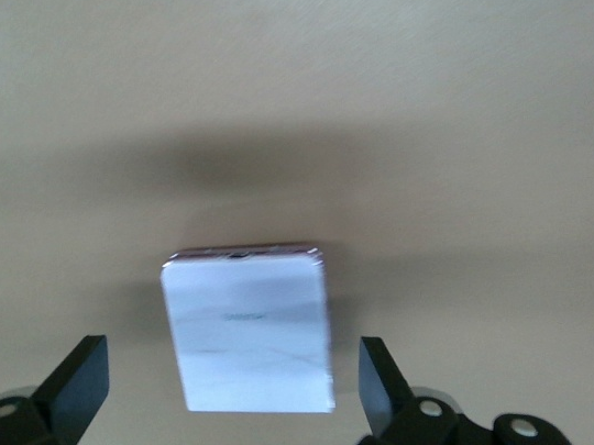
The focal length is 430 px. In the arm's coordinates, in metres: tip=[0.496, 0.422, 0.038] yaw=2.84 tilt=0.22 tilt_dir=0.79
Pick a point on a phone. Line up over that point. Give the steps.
Phone: pixel (249, 330)
Where the gripper would land: (241, 319)
Gap right in the picture ≈ 0.003 m
Gap up in the picture ≈ -0.005 m
Picture right, in the arm's axes = (cos(yaw), sin(yaw)) = (cos(2.84), sin(2.84)) = (-0.955, 0.297)
Picture up, in the arm's axes = (-sin(yaw), cos(yaw)) = (-0.297, -0.955)
Move = gap right × picture right + gap up × picture up = 0.003 × (-0.955, 0.297) + (-0.005) × (-0.297, -0.955) = (-0.001, 0.006) m
Goal = tip + move = (0.496, 0.422) + (-0.001, 0.006) = (0.495, 0.428) m
Distance to move = √((-0.001)² + 0.006²) = 0.006 m
Lined up to begin with (within 0.02 m)? 0.006 < 0.02, so yes
